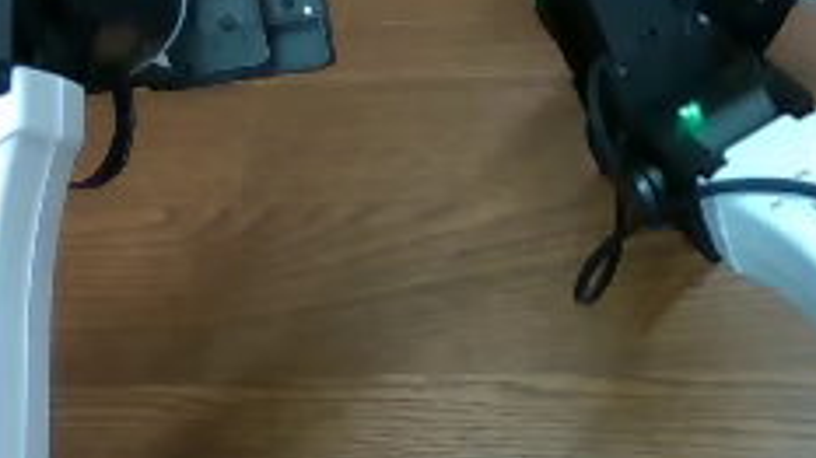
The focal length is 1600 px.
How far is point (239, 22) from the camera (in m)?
0.59
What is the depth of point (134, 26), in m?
0.52
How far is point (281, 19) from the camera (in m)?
0.61
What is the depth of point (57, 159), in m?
0.44
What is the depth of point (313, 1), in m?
0.61
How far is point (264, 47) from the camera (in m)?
0.59
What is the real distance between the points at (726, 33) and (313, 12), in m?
0.27
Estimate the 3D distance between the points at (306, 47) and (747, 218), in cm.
19.2
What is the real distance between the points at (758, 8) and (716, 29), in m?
0.03
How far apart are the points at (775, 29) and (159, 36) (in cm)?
37.4
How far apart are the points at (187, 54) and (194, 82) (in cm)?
1.2
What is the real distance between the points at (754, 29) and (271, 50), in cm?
32.1
